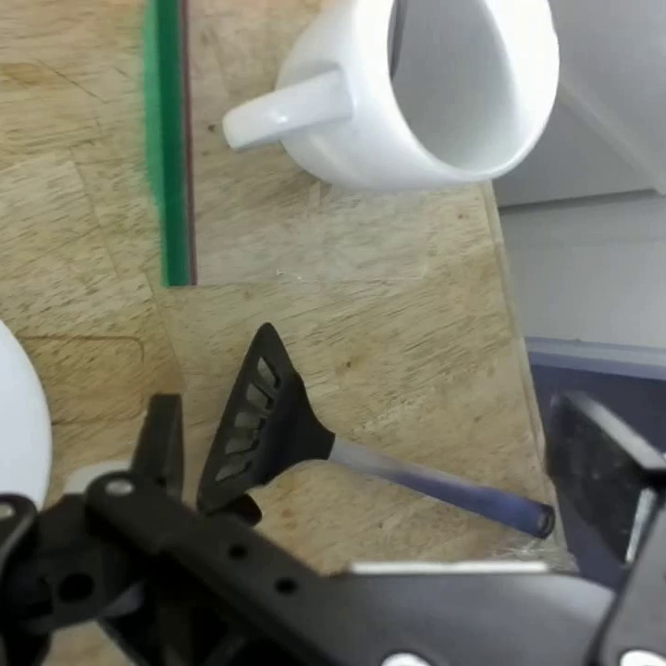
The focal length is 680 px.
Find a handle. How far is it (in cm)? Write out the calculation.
Position in the image: (304, 104)
Opposite edges: (223, 130), (349, 91)
Apparent size = sqrt((349 - 223)**2 + (130 - 91)**2) = 132 px
True size ~ 5.4 cm
Distance from the camera = focal length * true size / apparent size = 680 * 5.4 / 132 = 27.8 cm
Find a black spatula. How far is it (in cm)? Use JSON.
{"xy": [272, 433], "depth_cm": 34.0}
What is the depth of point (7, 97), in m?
0.285
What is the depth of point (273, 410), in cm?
33.6
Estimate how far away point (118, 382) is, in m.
0.319
